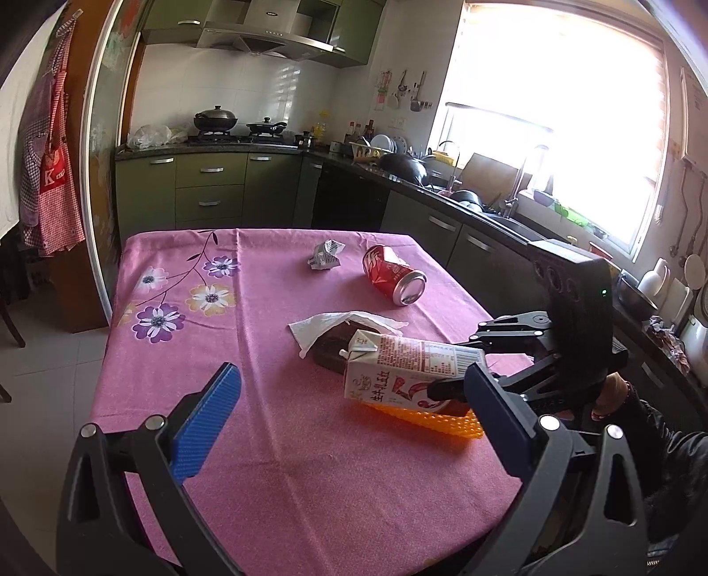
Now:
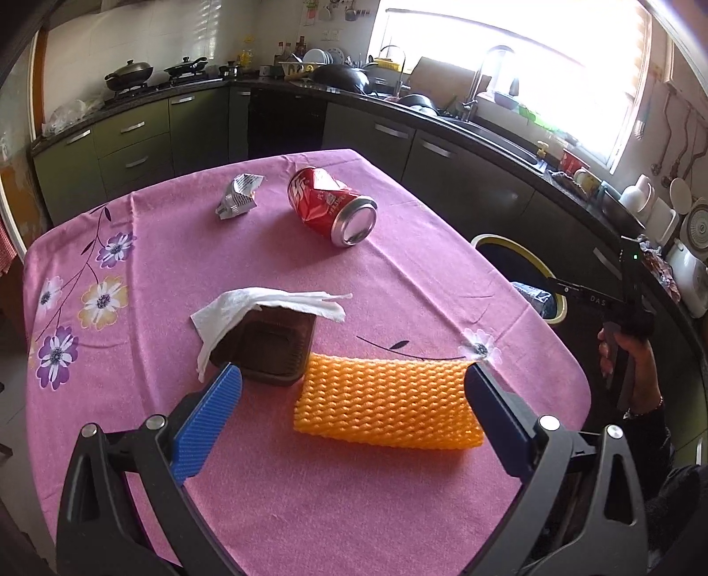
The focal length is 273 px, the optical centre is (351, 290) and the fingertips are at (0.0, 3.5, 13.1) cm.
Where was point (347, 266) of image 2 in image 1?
[400, 318]
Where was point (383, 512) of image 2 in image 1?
[408, 470]
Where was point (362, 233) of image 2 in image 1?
[413, 297]
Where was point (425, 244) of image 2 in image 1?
[457, 314]
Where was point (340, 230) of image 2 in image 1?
[399, 292]
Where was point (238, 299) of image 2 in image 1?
[335, 315]
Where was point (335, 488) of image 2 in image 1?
[377, 445]
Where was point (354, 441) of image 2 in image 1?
[395, 416]
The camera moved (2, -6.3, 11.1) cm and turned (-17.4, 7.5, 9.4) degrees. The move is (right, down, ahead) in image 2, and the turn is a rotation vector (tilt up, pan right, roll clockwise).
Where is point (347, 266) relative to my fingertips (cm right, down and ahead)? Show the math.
In image 1: (400, 318)
Lens distortion: small
With the camera's turn undone = (400, 318) rotated by (17.4, -7.5, -9.4) degrees = (361, 229)
Parallax in y = 229 - 266 = -37 px
Pixels from centre = 229 - 290 = -61 px
Depth = (focal length × move down - pixels from centre × move ahead) / parallax = (273 × (-6.3) - (-61) × 11.1) / (-37) = (-1719.9 - (-677.1)) / (-37) = -1042.8 / (-37) = 28.2 cm
Right of the camera = (x - centre x) × depth / focal length = (347 - 351) × 28.2 / 273 = -0.4 cm
Down from the camera = (y - centre y) × depth / focal length = (266 - 290) × 28.2 / 273 = -2.5 cm
Offset = (right, down, depth) - fingertips = (-0.4, -2.5, 28.2) - (0.0, 3.5, 13.1) = (-0.4, -6.0, 15.1) cm
If I closed now, would that point be between the fingertips? no
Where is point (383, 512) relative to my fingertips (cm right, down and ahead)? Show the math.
In image 1: (408, 470)
Lens distortion: too large to triangulate
Depth ≈ 13.6 cm
Right of the camera ≈ 2.1 cm
Down from the camera ≈ 14.8 cm
Offset = (right, down, depth) - fingertips = (2.1, 14.8, 13.6) - (0.0, 3.5, 13.1) = (2.1, 11.3, 0.5) cm
If I closed now, would that point be between the fingertips? no
